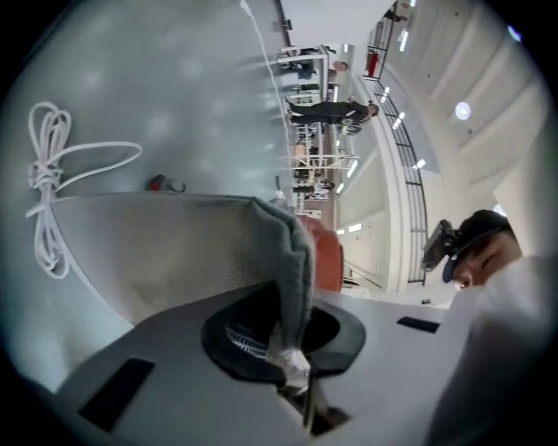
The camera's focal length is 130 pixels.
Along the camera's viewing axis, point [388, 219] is two hundred fifty-one centimetres out.
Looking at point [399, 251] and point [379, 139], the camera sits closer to point [399, 251].
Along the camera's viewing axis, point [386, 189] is two hundred fifty-seven centimetres out.
